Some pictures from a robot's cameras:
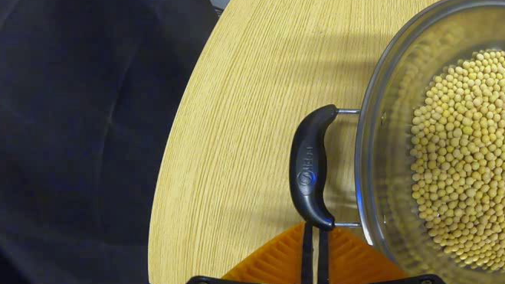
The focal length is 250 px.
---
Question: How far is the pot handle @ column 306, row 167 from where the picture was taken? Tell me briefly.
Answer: Roughly 5.4 in from the viewpoint.

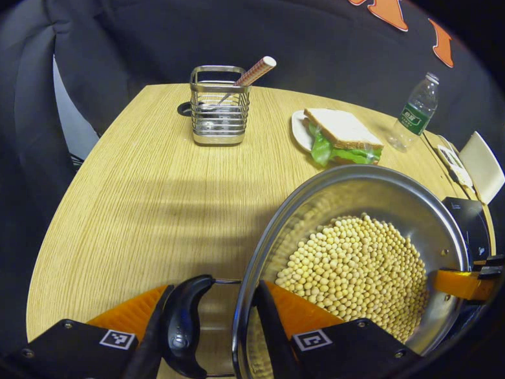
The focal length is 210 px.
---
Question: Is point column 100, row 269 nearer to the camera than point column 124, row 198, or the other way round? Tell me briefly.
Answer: Point column 100, row 269, it seems.

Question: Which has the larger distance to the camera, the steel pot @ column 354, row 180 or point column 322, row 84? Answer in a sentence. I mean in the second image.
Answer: Point column 322, row 84 is further.

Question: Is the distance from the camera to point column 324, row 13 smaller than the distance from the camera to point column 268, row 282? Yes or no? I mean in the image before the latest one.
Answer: no

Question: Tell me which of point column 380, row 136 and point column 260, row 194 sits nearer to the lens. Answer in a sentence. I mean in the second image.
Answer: Point column 260, row 194 is closer to the camera.

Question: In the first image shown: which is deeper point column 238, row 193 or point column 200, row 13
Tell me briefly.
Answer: Point column 200, row 13, by depth.

